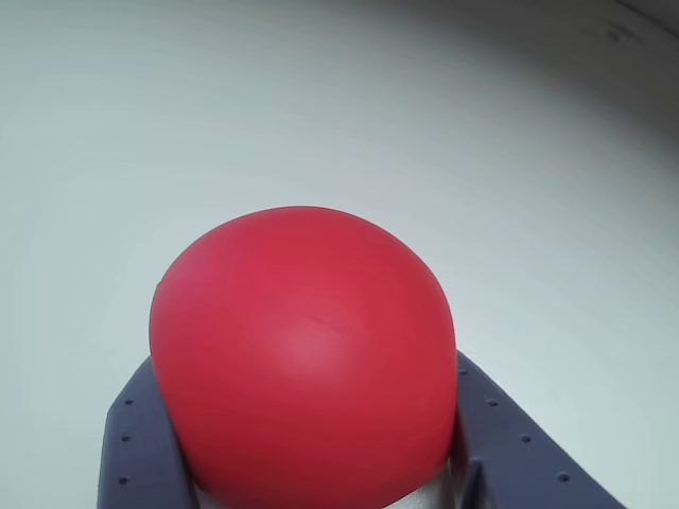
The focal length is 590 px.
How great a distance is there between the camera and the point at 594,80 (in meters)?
0.180

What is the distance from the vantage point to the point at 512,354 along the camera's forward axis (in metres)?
0.146

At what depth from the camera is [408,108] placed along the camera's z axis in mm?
179

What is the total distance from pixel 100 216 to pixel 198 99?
0.052 meters

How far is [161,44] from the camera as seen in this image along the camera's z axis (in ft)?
0.624

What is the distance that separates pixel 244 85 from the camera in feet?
0.610

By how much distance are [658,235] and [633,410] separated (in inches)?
2.13

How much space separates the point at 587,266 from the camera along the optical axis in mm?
156

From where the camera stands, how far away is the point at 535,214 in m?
0.162

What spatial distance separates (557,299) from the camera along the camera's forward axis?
0.501 feet

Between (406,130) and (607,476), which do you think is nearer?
(607,476)

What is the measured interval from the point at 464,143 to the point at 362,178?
0.106 feet

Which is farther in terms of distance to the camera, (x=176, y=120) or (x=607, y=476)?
(x=176, y=120)

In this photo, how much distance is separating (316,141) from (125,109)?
7.0 centimetres

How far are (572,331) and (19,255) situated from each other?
17.5cm

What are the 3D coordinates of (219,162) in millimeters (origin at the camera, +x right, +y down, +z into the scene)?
(-51, -27, 174)

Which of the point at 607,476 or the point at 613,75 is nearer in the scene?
the point at 607,476

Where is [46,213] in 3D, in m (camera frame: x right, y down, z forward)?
(-0.113, -0.013, 0.164)

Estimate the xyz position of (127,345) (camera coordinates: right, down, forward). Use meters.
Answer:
(-0.071, 0.026, 0.147)

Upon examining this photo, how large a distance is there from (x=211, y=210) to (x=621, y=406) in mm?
129

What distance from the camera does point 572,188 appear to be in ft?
0.535
